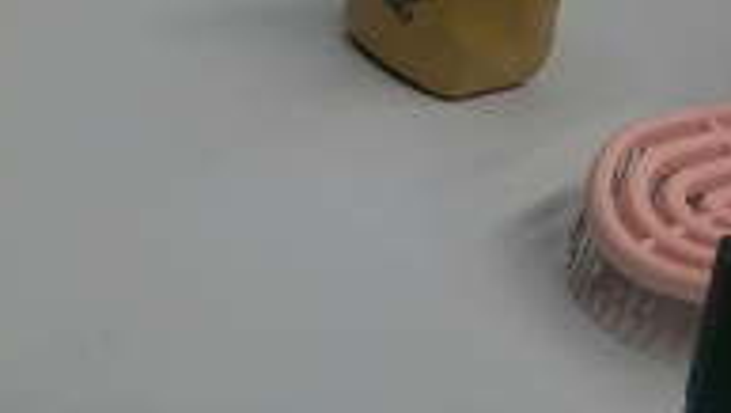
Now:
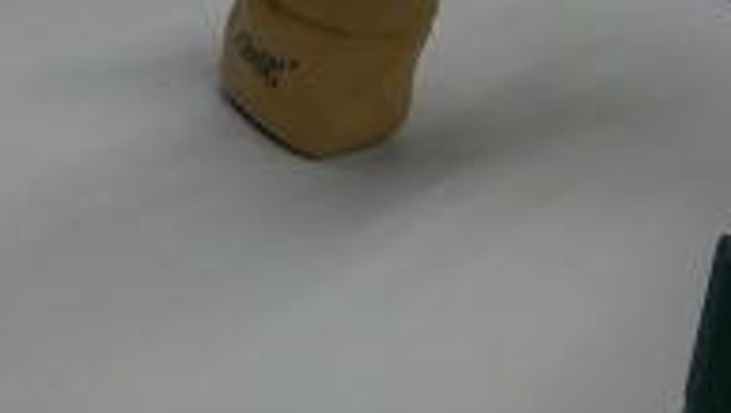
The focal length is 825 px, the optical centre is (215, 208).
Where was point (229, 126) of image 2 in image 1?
[353, 69]
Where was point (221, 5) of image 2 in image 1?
out of view
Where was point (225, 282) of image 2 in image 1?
[365, 214]
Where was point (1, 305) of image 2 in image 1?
[133, 229]
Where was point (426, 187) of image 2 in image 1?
[570, 130]
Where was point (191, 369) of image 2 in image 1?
[336, 297]
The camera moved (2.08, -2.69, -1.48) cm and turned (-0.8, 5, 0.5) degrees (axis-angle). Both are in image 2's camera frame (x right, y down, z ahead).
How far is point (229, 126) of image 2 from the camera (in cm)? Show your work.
Same point in image 1: (353, 69)
Lens distortion: small
Corrected for the turn = (353, 69) rotated by (0.8, -5, -0.5) degrees = (279, 58)
Parallax in y = 58 - 126 = -68 px
Pixels from centre = 58 - 208 = -150 px
Depth = (focal length * move down - pixels from centre * move ahead) / parallax = (825 * (-2.69) - (-150) * (-1.48)) / (-68) = (-2219.25 - 222) / (-68) = -2441.25 / (-68) = 35.9 cm
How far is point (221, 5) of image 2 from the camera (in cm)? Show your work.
Same point in image 1: out of view, so can't triangulate
Depth by eye ~ 44.6 cm
